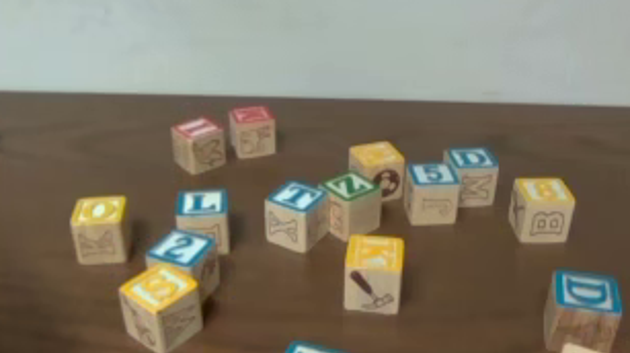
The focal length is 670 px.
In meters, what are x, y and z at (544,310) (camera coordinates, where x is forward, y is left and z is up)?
(0.361, -0.124, -0.073)

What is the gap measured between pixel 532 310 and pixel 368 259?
0.097 metres

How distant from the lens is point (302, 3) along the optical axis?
0.585m

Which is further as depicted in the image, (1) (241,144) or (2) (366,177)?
(1) (241,144)

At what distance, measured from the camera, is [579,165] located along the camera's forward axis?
1.692ft

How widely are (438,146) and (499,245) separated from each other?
14.0cm

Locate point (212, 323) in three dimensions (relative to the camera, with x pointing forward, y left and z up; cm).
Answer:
(35.5, 5.5, -7.9)

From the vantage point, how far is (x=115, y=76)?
629 mm

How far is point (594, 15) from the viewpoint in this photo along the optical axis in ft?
1.892

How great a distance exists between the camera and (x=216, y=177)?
1.626 feet

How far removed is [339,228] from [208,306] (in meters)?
0.101

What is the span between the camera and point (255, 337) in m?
0.346

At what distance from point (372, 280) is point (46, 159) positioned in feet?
0.989

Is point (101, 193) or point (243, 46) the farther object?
point (243, 46)

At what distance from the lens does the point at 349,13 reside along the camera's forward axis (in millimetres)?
587

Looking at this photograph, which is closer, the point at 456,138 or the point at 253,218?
the point at 253,218

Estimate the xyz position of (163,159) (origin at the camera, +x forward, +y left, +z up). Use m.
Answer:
(0.518, 0.119, 0.013)

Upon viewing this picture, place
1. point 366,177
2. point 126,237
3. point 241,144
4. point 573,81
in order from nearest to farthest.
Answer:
point 126,237 < point 366,177 < point 241,144 < point 573,81

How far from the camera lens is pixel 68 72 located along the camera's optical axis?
63.0cm

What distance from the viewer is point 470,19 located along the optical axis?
58.4cm

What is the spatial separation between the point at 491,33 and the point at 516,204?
0.216 meters

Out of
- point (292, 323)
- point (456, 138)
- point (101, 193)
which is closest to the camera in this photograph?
point (292, 323)
